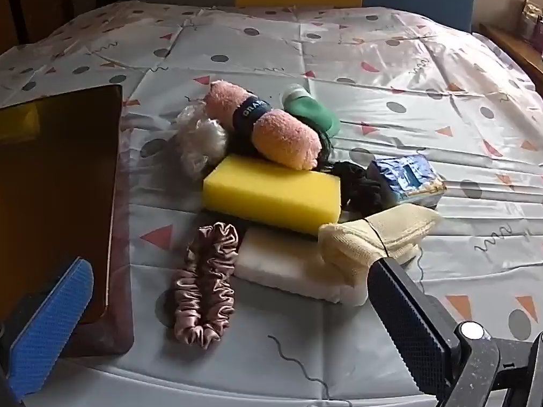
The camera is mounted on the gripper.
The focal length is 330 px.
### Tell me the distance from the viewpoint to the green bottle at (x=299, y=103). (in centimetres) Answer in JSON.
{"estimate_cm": 35.9}

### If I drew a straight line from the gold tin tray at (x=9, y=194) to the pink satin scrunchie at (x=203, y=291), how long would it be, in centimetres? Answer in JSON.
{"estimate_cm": 23.6}

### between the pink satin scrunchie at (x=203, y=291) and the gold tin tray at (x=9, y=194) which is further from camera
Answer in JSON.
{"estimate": "gold tin tray"}

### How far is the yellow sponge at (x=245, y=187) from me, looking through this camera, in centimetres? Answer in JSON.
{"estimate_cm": 24.0}

